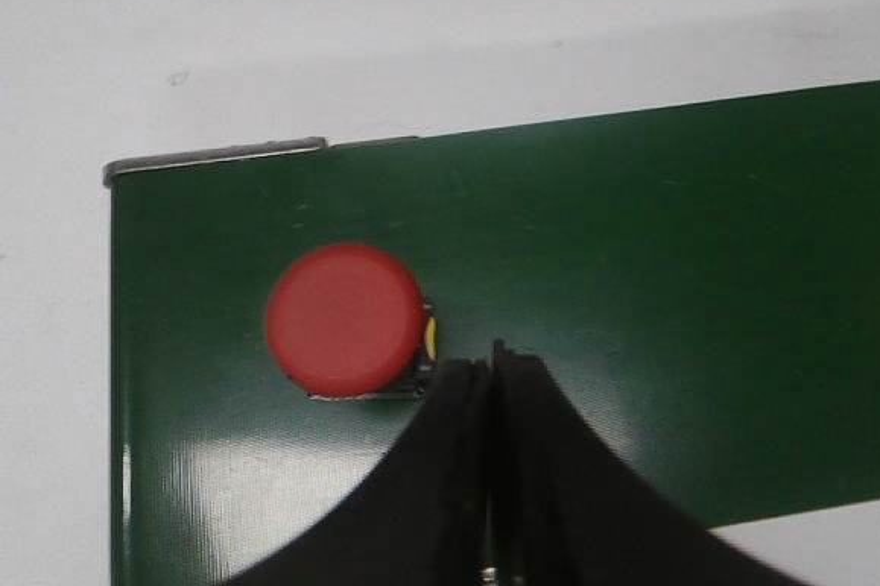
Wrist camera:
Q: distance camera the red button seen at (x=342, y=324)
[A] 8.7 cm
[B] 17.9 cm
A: B
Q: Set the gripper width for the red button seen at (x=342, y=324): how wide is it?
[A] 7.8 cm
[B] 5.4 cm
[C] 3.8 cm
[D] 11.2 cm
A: C
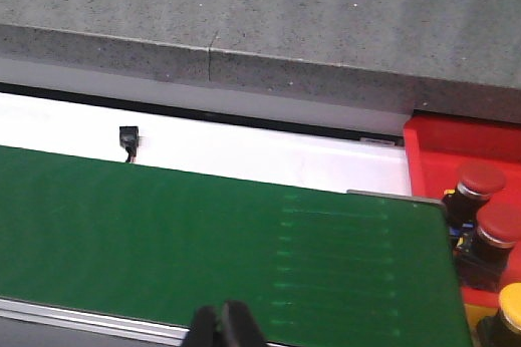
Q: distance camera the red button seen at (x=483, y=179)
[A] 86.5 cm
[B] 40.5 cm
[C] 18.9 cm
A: B
